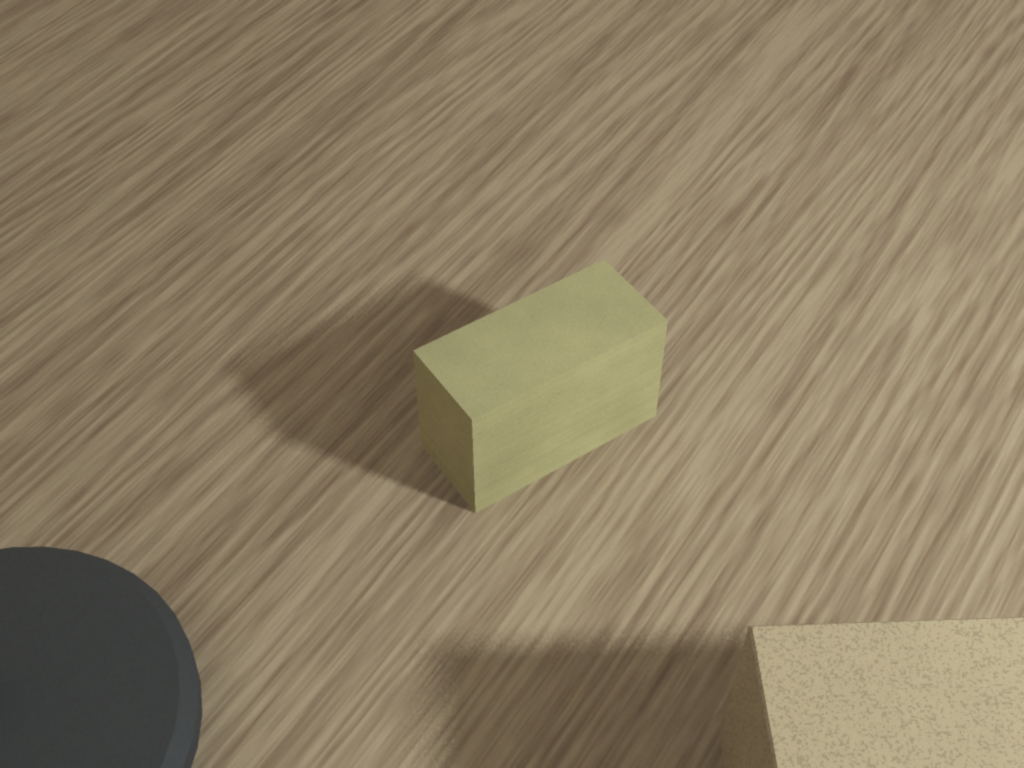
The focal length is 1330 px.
Checking: how far is the spot at (18, 299) from my camera right now?
Answer:
57.6 cm
Can you tell me which is farther away, the spot at (63, 89) or the block located at (539, 383)?
Answer:
the spot at (63, 89)
How far into the scene is the spot at (932, 614), counting from the camera?
Answer:
47.0 cm
Estimate the real-world distance between the spot at (611, 342) and the block located at (539, 383).
Answer:
3.3 cm
Tell me the distance from the camera to the spot at (611, 342).
Answer:
48.3 cm
